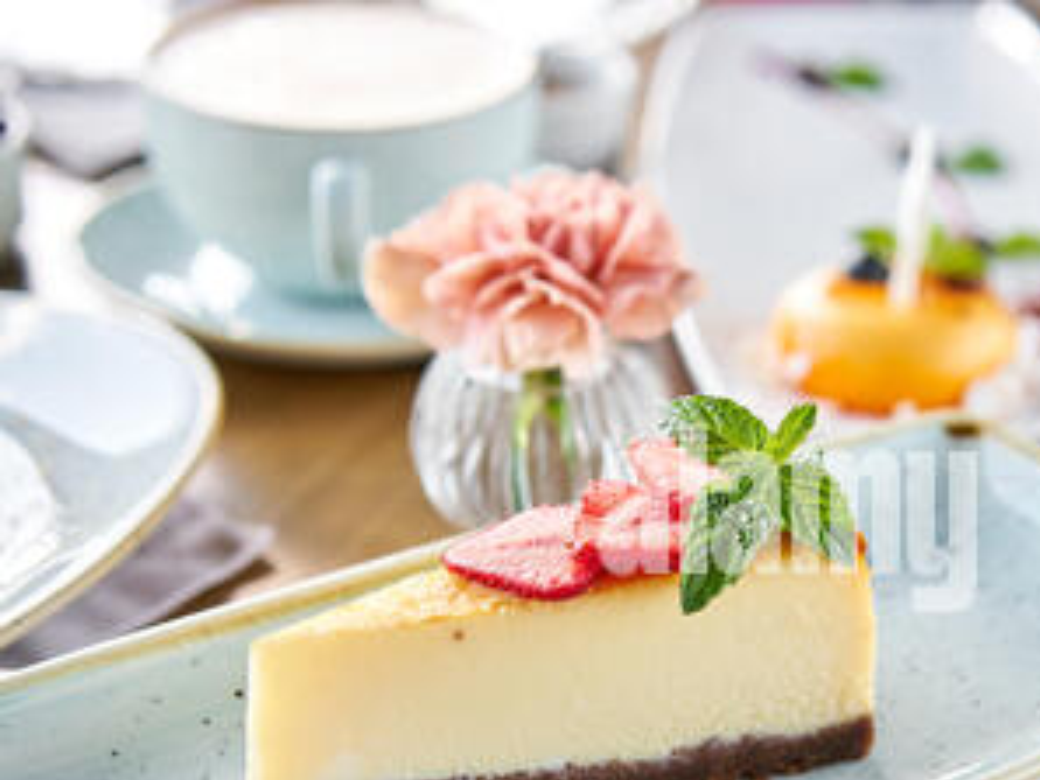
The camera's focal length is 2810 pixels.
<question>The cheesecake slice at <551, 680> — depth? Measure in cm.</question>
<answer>50.4</answer>
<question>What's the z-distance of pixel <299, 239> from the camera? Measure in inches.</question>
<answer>24.9</answer>
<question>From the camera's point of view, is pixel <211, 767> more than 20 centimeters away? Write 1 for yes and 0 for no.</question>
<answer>1</answer>
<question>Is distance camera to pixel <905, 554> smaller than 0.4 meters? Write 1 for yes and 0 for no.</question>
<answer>0</answer>
